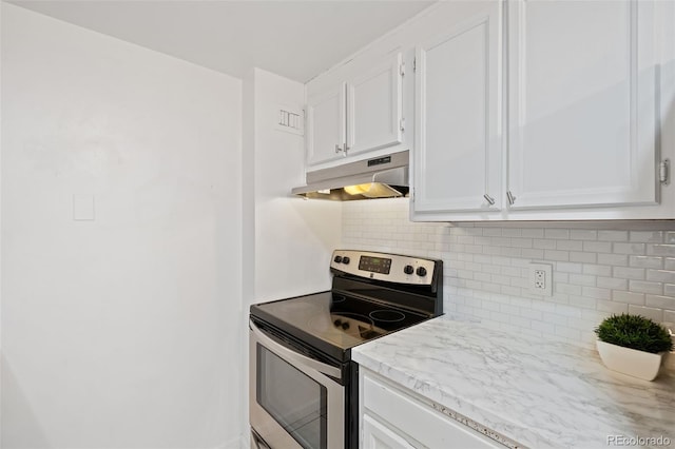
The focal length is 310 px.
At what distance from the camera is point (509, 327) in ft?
4.43

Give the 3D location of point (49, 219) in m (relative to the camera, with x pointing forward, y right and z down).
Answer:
(1.37, -1.26, -0.02)

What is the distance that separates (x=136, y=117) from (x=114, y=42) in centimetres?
35

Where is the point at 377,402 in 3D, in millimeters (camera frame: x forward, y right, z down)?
(1071, 135, 605)

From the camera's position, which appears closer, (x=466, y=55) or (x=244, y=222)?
(x=466, y=55)

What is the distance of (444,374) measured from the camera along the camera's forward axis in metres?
0.96

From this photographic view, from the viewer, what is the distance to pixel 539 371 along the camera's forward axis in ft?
3.24

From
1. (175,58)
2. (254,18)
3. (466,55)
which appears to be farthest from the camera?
(175,58)

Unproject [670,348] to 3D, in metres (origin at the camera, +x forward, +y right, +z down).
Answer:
(0.95, 1.00, 0.37)

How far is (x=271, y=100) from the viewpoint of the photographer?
6.15 feet

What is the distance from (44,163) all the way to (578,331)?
89.4 inches

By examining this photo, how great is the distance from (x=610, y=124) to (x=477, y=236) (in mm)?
721

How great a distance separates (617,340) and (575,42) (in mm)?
914

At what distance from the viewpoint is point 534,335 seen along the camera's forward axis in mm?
1273

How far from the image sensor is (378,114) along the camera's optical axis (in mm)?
1514

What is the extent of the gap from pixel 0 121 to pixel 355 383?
175 cm

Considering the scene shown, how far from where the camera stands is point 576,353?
1.12 meters

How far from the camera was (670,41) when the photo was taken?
751 millimetres

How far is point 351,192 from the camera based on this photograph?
1.73 meters

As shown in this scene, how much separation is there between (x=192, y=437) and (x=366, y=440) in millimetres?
1194

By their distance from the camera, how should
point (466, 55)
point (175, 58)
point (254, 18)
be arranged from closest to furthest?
point (466, 55)
point (254, 18)
point (175, 58)

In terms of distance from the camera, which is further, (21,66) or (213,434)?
(213,434)

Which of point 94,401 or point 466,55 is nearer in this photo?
point 466,55
